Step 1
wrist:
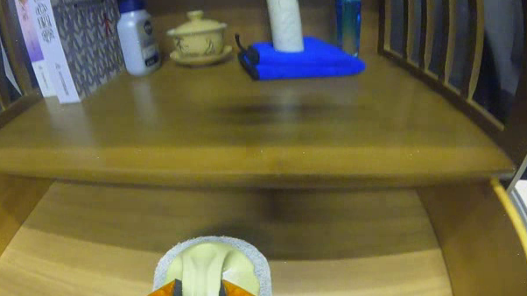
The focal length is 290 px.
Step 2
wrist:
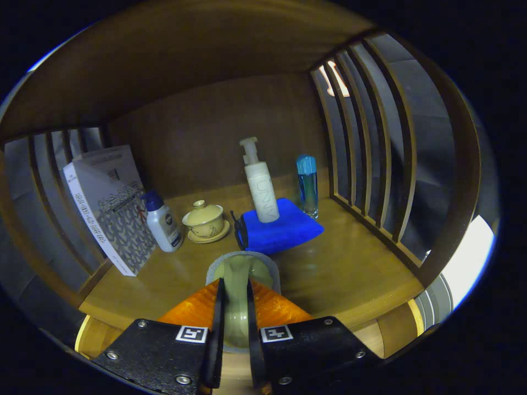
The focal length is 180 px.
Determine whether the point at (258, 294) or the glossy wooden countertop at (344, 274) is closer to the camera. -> point at (258, 294)
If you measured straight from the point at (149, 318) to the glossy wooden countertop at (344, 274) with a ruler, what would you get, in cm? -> 27.2
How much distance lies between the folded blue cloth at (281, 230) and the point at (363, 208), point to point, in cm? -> 16.3
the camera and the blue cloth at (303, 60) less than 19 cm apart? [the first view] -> no
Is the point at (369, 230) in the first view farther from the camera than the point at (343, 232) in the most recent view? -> no
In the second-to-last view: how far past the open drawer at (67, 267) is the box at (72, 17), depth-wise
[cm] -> 4.7
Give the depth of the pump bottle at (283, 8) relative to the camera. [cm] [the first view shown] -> 34.7
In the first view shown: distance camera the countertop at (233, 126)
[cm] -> 22.3
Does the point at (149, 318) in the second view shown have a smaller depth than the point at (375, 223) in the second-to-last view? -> yes
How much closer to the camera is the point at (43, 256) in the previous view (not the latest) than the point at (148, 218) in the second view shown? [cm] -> 5.9
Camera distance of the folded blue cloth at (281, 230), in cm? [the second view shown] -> 29.9
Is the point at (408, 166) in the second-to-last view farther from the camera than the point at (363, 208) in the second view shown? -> no
